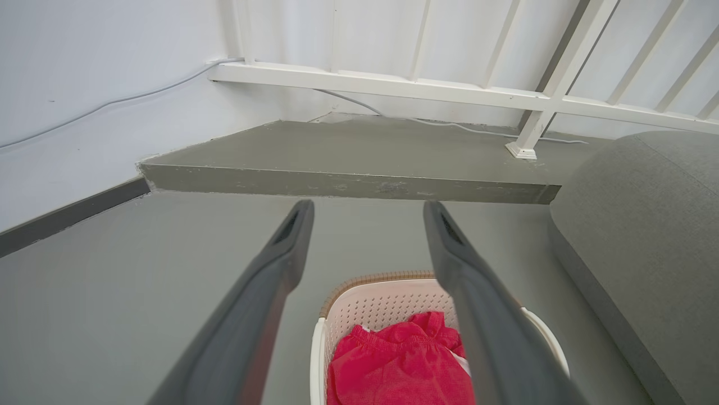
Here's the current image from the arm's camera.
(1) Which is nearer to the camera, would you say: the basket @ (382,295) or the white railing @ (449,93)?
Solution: The basket.
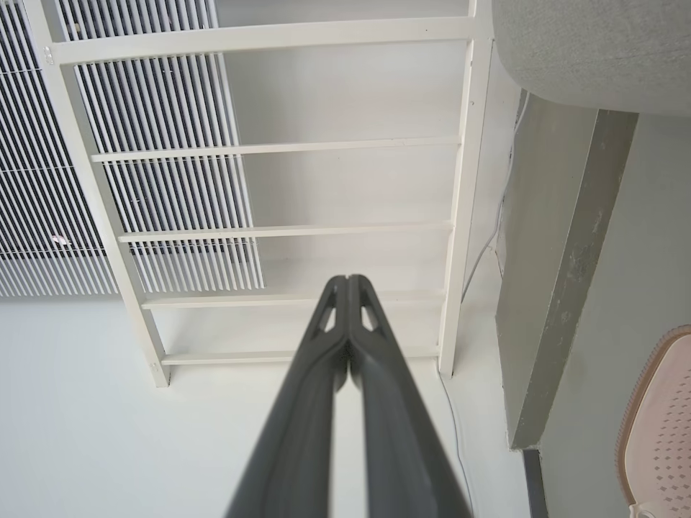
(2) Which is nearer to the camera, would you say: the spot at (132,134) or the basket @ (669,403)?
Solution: The basket @ (669,403).
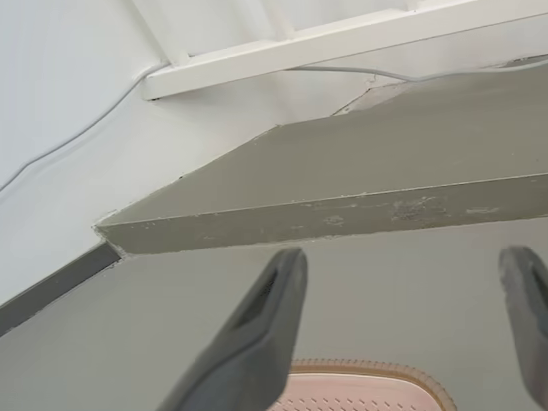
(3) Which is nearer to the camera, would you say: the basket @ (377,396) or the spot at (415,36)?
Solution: The basket @ (377,396).
